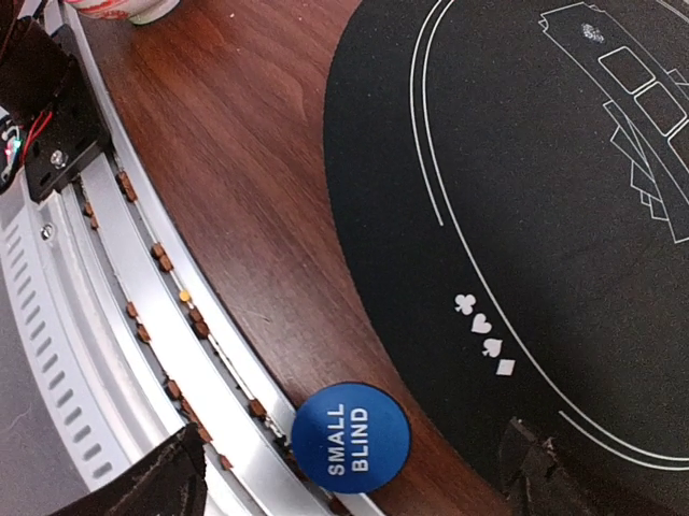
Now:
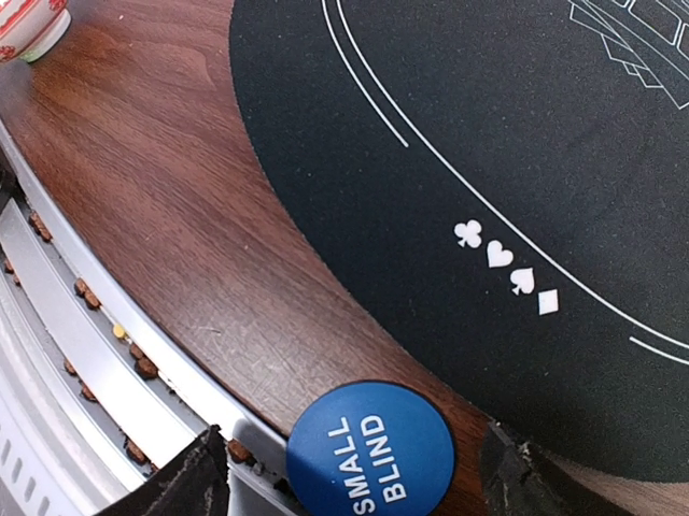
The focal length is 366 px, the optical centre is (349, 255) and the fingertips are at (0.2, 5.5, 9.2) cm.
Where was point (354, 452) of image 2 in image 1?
[341, 429]
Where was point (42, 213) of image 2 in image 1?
[131, 175]
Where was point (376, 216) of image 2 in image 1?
[403, 272]
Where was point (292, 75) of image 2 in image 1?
[371, 137]
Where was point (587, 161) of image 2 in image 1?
[574, 271]
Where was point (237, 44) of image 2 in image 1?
[333, 90]
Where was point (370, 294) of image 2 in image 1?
[384, 326]
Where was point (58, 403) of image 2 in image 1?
[115, 337]
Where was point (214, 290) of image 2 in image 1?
[273, 290]
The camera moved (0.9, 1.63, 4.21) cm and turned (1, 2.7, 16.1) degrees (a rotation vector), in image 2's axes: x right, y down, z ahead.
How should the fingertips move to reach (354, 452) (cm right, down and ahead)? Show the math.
Same point in image 1: (341, 429)
Lens distortion: too large to triangulate
Depth ≈ 9.4 cm
Right of the camera ≈ 0.1 cm
Down from the camera ≈ 5.6 cm
Offset = (right, down, depth) − fingertips = (0.1, 5.6, 9.4) − (0.2, 5.5, 9.2) = (-0.1, 0.1, 0.2) cm
If I closed now, would that point be between the fingertips? yes
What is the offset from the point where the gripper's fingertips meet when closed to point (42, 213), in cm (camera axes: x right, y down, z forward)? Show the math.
Same point in image 1: (131, 175)
Lens distortion: too large to triangulate
Depth ≈ 13.1 cm
Right of the camera ≈ -14.7 cm
Down from the camera ≈ -2.0 cm
Offset = (right, down, depth) − fingertips = (-14.7, -2.0, 13.1) − (0.2, 5.5, 9.2) = (-14.9, -7.5, 3.9) cm
If I closed now, would that point be between the fingertips? no
